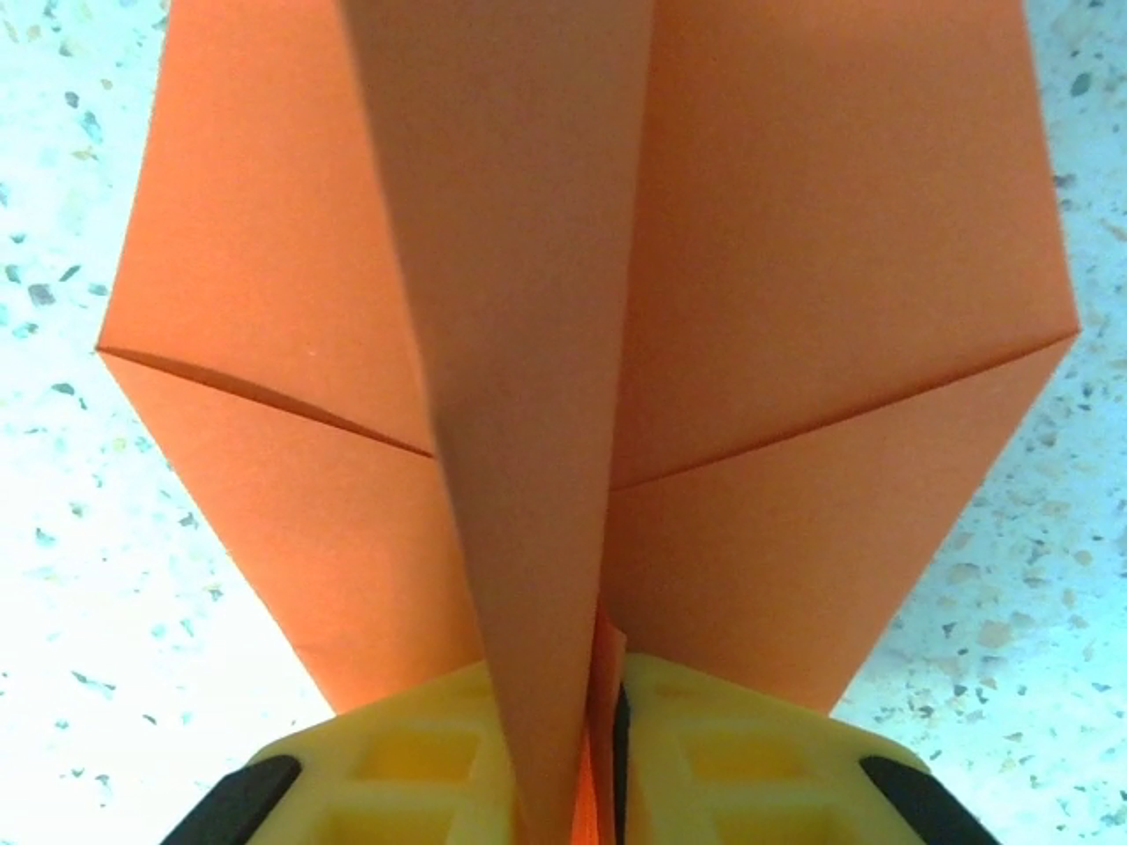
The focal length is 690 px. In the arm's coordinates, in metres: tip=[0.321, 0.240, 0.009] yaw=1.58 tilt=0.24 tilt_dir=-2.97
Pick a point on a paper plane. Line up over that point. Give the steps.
Paper plane: pixel (793, 264)
Spot straight below the gripper: (576, 685)
Offset right in the image ≈ 0.024 m
Offset up in the image ≈ 0.055 m
Image right, in the arm's axes = (cos(yaw), sin(yaw)) = (cos(1.58), sin(1.58)) = (-0.009, 1.000)
Image up, in the arm's axes = (-sin(yaw), cos(yaw)) = (-1.000, -0.009)
Move = offset right × image right + offset up × image up = 0.024 × (-0.009, 1.000) + 0.055 × (-1.000, -0.009) = (-0.055, 0.024) m
Goal = tip + move = (0.321, 0.240) + (-0.055, 0.024) = (0.266, 0.264) m
Length of the move = √((-0.055)² + 0.024²) = 0.060 m
Lined up already (within 0.02 m)? 0.060 ≥ 0.02, so no
